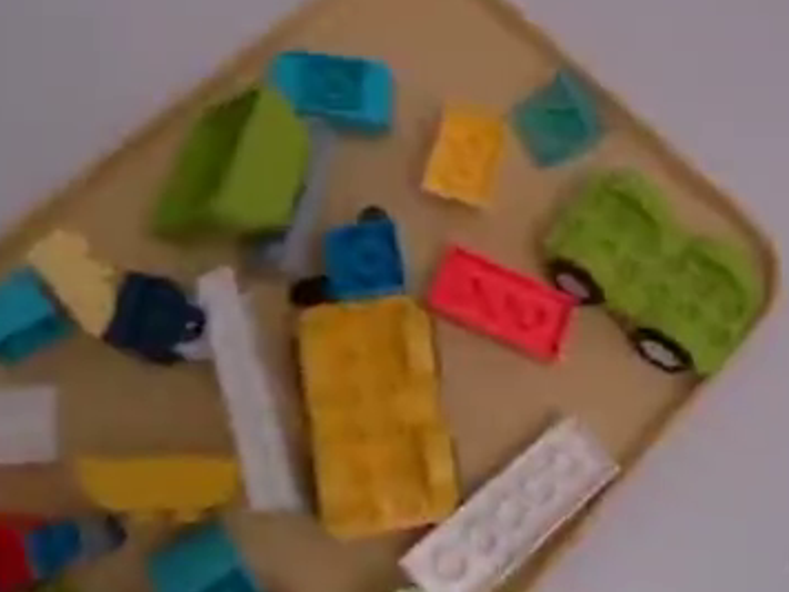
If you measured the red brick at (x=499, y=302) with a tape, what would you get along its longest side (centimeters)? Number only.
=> 6.5
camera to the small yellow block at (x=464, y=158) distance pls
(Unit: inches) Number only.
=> 15.9
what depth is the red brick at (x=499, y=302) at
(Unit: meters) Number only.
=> 0.394
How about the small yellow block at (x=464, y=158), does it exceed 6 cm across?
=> No
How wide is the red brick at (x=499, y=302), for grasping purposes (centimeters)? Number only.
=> 3.3
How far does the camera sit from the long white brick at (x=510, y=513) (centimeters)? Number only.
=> 36.2
